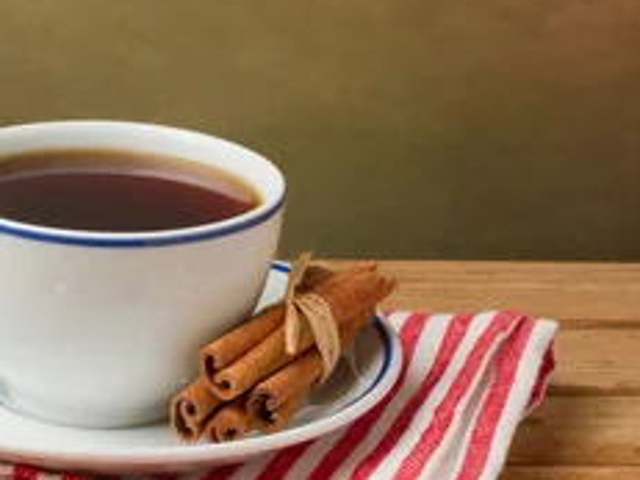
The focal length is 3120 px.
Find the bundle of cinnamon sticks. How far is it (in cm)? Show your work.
Position in the image: (278, 353)
Opposite edges: (181, 436), (378, 264)
Size in the image = sqrt((378 - 181)**2 + (436 - 264)**2) = 262 px
Physical size ~ 6.8 cm
Distance = focal length * physical size / size in the image = 3120 * 6.8 / 262 = 81.0 cm
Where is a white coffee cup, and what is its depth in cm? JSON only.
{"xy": [81, 281], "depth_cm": 79.2}
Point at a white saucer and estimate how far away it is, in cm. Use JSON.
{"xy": [29, 439], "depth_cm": 81.1}
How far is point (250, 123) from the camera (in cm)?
115.9
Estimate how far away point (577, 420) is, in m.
0.88
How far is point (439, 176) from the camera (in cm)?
117.6
